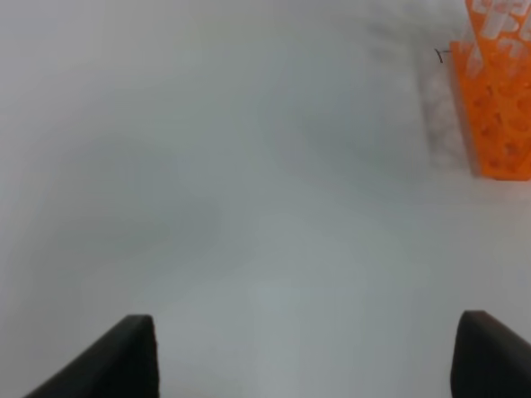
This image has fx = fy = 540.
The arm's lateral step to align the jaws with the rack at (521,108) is 16.9 centimetres to the right.
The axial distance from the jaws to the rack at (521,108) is 30.5 centimetres.
